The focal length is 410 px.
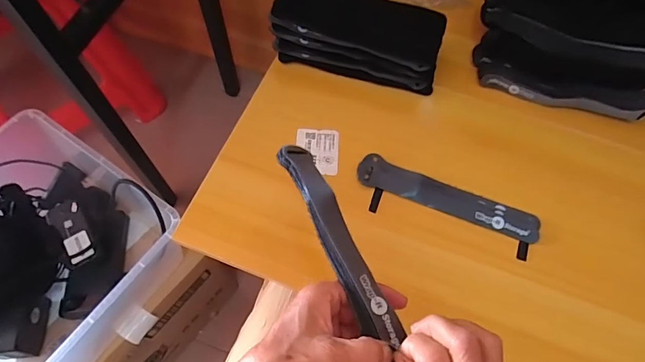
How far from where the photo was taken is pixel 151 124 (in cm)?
110.4

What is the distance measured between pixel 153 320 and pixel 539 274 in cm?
51.9

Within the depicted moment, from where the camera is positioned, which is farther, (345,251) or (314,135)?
(314,135)

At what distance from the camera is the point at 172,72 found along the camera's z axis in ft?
3.572

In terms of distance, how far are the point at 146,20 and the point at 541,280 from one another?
98.4 centimetres

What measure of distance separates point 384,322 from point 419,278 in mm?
132

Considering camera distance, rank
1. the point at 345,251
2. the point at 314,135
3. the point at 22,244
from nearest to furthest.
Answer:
the point at 345,251, the point at 314,135, the point at 22,244

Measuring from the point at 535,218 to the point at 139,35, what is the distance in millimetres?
950

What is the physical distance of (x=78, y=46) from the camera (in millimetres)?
549

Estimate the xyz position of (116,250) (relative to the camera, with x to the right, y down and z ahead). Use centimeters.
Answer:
(-30.9, 10.5, 61.6)

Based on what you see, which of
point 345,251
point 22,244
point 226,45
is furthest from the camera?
point 226,45

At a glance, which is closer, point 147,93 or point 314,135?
point 314,135

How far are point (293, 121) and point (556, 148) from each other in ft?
1.030

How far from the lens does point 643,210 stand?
0.466 metres

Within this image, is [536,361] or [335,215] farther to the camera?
[536,361]

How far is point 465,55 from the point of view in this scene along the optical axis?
0.538 metres

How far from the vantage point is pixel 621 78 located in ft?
1.551

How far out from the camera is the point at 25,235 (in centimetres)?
55.0

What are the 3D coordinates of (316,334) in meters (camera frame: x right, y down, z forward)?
(-0.004, 0.101, 0.269)

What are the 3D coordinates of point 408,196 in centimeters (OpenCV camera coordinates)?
(9.5, 1.7, 45.0)

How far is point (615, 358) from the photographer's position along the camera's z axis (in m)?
0.395

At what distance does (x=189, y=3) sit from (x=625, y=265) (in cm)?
103.0

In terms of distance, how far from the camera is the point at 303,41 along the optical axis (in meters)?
0.501
